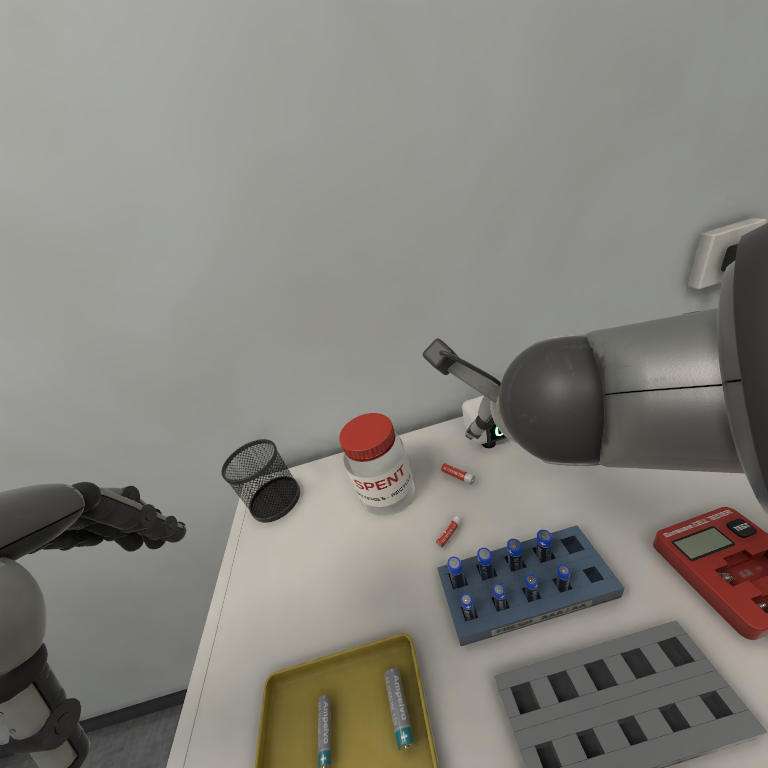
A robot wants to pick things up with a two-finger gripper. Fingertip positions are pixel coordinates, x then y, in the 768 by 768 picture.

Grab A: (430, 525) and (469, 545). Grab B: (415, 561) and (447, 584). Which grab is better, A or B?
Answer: A

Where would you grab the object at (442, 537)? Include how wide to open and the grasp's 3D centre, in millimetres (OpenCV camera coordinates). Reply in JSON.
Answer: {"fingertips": [[439, 526], [460, 540]], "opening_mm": 32, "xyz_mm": [83, 188, 410]}

